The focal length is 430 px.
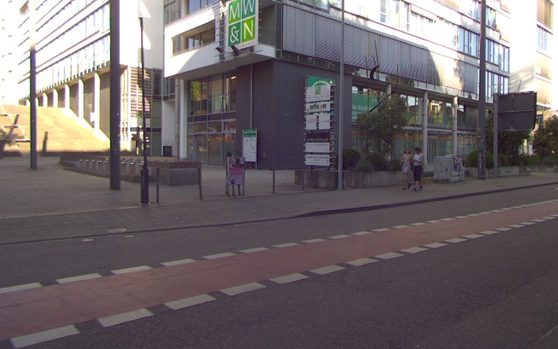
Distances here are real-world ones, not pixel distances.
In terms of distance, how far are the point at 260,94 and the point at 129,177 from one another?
10.8 m

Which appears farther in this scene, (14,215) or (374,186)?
(374,186)

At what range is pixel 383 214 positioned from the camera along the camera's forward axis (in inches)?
459

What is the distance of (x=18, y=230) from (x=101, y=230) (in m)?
1.53

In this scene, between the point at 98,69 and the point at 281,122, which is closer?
the point at 281,122

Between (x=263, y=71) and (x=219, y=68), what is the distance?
4.71 meters

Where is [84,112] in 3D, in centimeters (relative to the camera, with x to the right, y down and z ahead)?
(-2387, -733, 5193)

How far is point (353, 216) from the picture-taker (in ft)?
37.1

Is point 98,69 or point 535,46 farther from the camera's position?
point 535,46

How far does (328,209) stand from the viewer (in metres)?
12.4

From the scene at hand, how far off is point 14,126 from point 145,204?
40.8m

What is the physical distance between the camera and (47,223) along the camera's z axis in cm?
909

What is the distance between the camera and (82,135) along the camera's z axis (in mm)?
44725

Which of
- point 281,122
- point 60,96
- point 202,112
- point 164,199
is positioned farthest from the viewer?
point 60,96

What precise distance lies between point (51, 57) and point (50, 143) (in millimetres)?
25008

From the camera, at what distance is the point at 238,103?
2697cm

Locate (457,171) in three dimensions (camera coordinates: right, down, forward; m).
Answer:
(9.23, -0.13, 22.29)

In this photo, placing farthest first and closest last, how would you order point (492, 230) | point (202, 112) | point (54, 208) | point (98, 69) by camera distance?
point (98, 69)
point (202, 112)
point (54, 208)
point (492, 230)

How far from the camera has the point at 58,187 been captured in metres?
15.0

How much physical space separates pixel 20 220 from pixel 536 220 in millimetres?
11708

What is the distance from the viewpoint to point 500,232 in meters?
8.69

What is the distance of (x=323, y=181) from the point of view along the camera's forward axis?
17108 mm

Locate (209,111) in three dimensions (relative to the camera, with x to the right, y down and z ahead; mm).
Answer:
(-5359, -4689, 32887)
